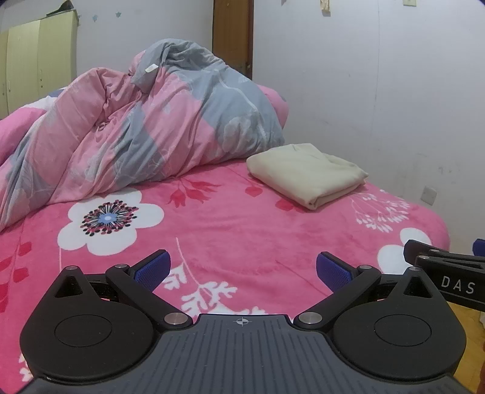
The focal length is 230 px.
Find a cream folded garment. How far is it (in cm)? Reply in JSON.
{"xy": [306, 174], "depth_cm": 49.0}
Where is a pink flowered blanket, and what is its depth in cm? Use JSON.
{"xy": [227, 230], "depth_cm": 40.0}
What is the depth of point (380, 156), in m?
1.125
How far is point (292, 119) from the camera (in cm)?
162.1
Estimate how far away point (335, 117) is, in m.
1.313
